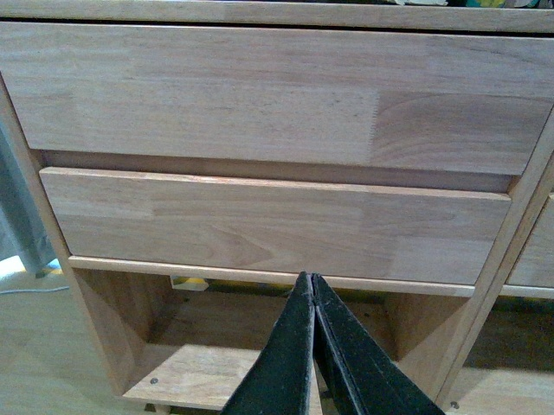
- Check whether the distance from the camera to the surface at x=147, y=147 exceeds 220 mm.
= yes
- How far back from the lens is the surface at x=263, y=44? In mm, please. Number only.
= 312
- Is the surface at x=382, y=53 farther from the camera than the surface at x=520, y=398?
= no
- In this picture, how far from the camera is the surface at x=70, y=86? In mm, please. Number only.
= 348
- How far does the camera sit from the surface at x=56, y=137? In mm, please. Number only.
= 379
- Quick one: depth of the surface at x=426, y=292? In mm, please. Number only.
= 459
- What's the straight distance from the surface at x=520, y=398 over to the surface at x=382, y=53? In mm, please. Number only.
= 748
